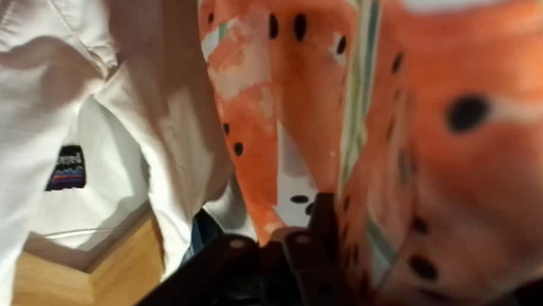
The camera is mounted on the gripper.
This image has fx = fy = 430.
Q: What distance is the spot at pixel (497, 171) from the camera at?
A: 2.7 in
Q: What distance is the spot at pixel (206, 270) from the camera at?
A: 4.3 in
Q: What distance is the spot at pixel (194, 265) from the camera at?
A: 4.4 in
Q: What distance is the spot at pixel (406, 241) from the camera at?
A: 3.2 in
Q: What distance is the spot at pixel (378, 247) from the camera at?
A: 3.6 in
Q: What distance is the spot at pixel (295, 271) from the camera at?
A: 4.1 in
